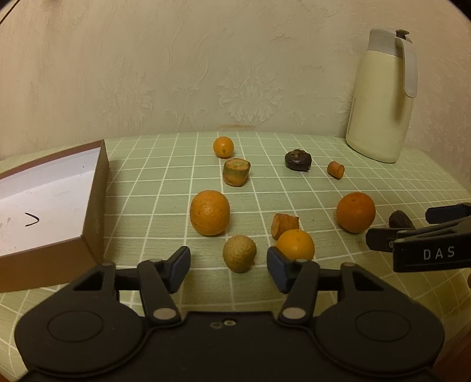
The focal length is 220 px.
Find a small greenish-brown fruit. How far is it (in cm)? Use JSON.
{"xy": [239, 253], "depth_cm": 15.4}
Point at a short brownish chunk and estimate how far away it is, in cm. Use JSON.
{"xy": [285, 225], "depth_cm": 18.4}
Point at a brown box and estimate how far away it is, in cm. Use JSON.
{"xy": [97, 206], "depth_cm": 18.5}
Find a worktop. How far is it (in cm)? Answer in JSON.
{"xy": [294, 182], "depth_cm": 27.9}
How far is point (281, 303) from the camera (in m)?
0.143
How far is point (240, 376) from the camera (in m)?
0.038
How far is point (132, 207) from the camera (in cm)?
22.8
